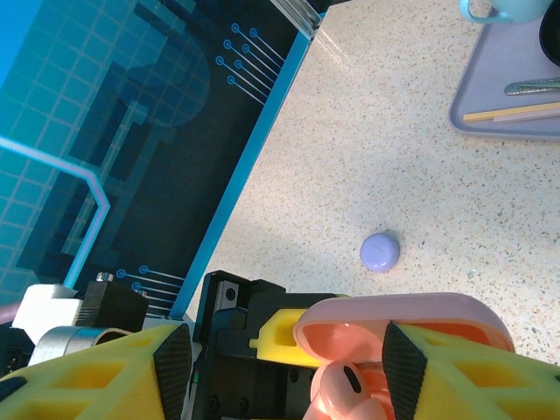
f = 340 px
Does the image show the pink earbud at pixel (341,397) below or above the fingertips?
The pink earbud at pixel (341,397) appears below the fingertips in the image.
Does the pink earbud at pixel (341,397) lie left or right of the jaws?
Pretty sure it's right.
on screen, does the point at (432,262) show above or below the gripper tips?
The point at (432,262) appears above the gripper tips in the shot.
